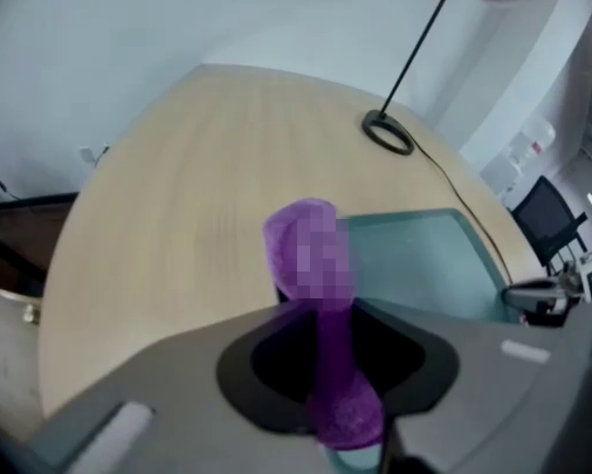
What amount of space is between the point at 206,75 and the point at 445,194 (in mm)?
675

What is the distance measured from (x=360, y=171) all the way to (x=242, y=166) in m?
0.176

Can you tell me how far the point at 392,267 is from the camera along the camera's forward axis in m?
0.175

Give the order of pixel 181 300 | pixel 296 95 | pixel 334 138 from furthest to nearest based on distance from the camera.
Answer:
1. pixel 296 95
2. pixel 334 138
3. pixel 181 300

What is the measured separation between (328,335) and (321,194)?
0.513 feet

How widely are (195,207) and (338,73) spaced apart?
2.353 ft

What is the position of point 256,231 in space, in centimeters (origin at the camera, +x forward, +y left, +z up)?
(17.0, 3.8, 0.5)

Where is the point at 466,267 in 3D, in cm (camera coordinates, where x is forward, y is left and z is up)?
(19.1, -24.7, -5.4)

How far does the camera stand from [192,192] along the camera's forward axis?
0.577 feet

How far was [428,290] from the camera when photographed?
166 mm

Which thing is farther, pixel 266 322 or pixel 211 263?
pixel 211 263

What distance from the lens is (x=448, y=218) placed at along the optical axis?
236 mm

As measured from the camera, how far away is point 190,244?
151mm

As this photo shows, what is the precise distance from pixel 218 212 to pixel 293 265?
0.105 meters

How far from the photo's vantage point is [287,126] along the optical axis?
27.4 cm

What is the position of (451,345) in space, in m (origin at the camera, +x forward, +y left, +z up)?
(0.041, -0.049, -0.038)

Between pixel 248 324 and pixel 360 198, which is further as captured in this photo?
pixel 360 198

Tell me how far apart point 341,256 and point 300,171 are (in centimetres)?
15.1

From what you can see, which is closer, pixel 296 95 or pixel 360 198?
pixel 360 198

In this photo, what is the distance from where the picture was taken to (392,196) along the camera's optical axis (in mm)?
236

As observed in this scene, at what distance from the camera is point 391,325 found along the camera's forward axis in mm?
66

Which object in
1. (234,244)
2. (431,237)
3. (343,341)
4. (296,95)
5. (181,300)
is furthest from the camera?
(296,95)

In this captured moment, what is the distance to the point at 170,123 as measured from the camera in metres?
0.225
